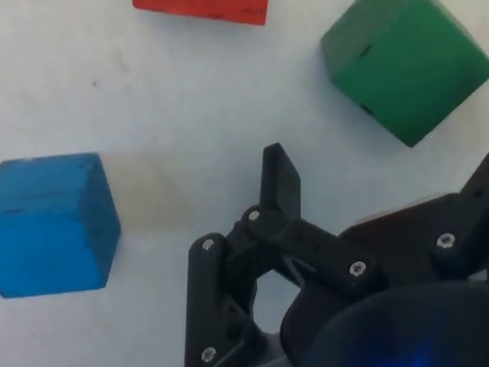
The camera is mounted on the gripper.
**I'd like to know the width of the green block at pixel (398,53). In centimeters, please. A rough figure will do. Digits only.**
7

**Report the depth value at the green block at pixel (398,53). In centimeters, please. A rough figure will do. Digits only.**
25

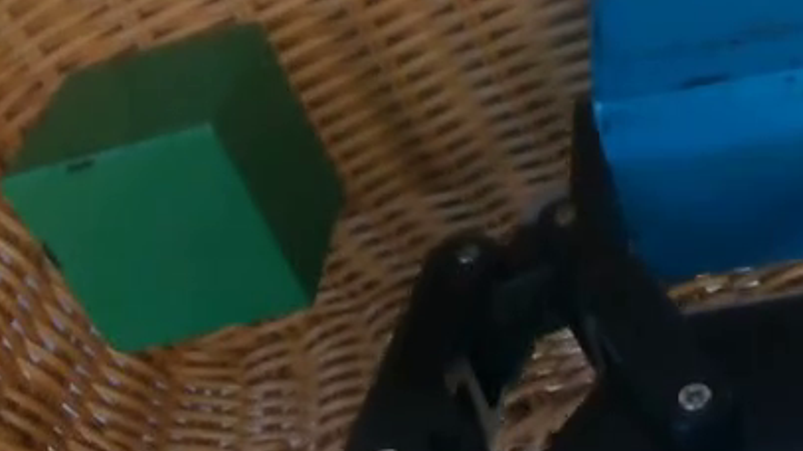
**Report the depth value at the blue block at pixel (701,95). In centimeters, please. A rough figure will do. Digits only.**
20

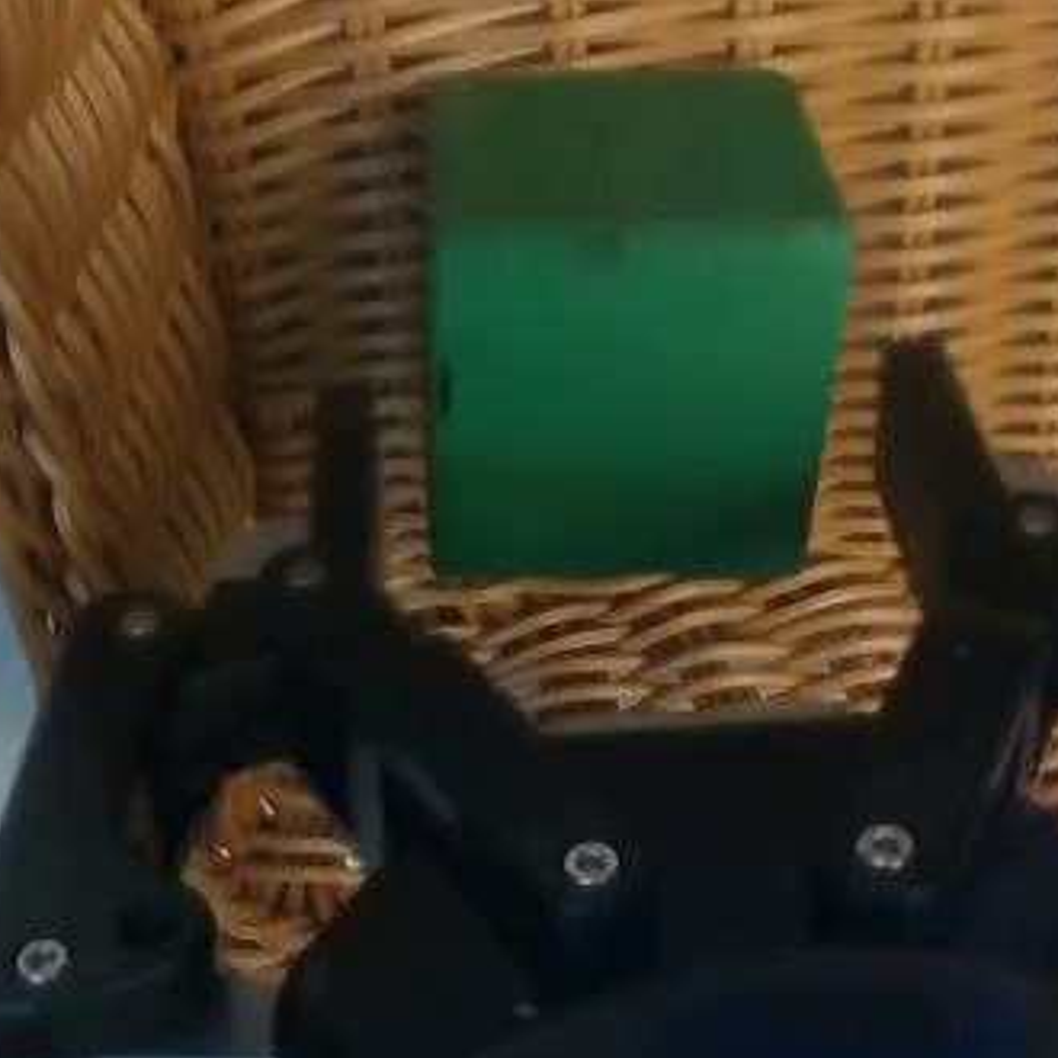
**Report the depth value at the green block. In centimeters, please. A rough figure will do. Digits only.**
23

